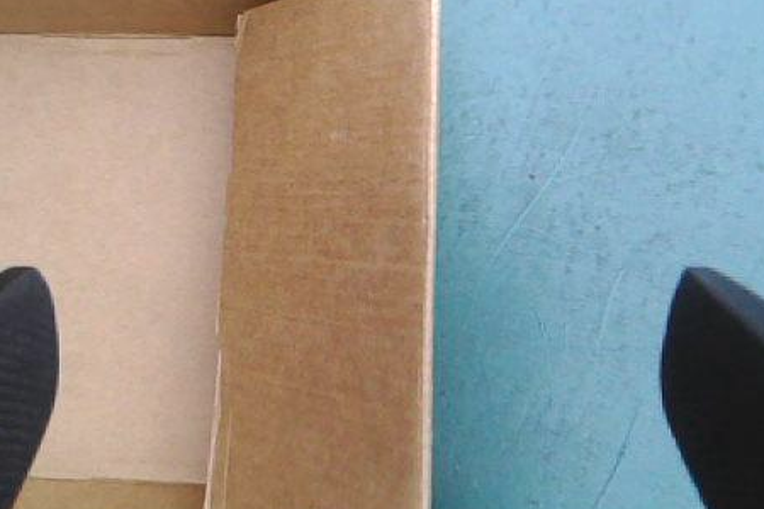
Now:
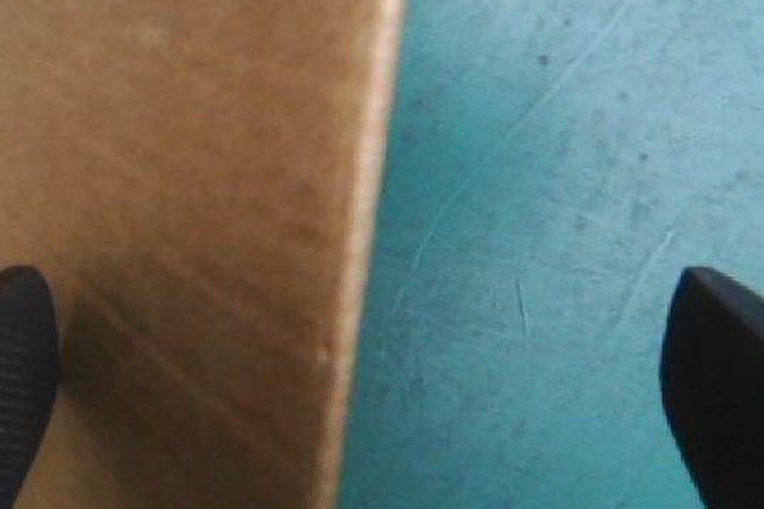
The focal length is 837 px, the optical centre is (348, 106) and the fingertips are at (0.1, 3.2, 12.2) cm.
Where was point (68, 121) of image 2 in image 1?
[291, 188]
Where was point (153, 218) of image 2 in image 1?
[343, 207]
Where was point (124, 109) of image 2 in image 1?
[324, 170]
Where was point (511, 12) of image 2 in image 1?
[510, 152]
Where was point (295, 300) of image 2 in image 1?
[411, 205]
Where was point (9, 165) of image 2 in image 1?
[250, 225]
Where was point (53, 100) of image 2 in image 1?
[280, 182]
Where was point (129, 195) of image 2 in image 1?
[330, 203]
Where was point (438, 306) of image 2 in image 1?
[490, 327]
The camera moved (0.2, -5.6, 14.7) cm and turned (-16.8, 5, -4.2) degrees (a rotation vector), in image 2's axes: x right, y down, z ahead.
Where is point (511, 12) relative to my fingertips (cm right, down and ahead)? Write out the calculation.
Same point in image 1: (510, 152)
Lens distortion: small
With the camera's turn undone = (510, 152) rotated by (16.8, -5, 4.2) degrees = (443, -87)
Shift in y = -87 − 12 = -99 px
Pixels from centre = -87 − 106 = -193 px
Depth = (focal length × move down − pixels from centre × move ahead) / shift = (837 × (-5.6) − (-193) × 14.7) / (-99) = (-4687.2 − (-2837.1)) / (-99) = -1850.1 / (-99) = 18.7 cm
Right of the camera = (x − centre x) × depth / focal length = (511 − 348) × 18.7 / 837 = 3.6 cm
Down from the camera = (y − centre y) × depth / focal length = (12 − 106) × 18.7 / 837 = -2.1 cm
Offset = (right, down, depth) − fingertips = (3.6, -2.1, 18.7) − (0.1, 3.2, 12.2) = (3.5, -5.3, 6.5) cm
Between the fingers? no
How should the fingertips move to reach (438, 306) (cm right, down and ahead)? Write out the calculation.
Same point in image 1: (490, 327)
Lens distortion: small
With the camera's turn undone = (490, 327) rotated by (16.8, -5, 4.2) degrees = (405, 82)
Shift in y = 82 − 306 = -224 px
Pixels from centre = 82 − 106 = -24 px
Depth = (focal length × move down − pixels from centre × move ahead) / shift = (837 × (-5.6) − (-24) × 14.7) / (-224) = (-4687.2 − (-352.8)) / (-224) = -4334.4 / (-224) = 19.3 cm
Right of the camera = (x − centre x) × depth / focal length = (438 − 348) × 19.3 / 837 = 2.1 cm
Down from the camera = (y − centre y) × depth / focal length = (306 − 106) × 19.3 / 837 = 4.6 cm
Offset = (right, down, depth) − fingertips = (2.1, 4.6, 19.3) − (0.1, 3.2, 12.2) = (2.0, 1.4, 7.1) cm
Between the fingers? no
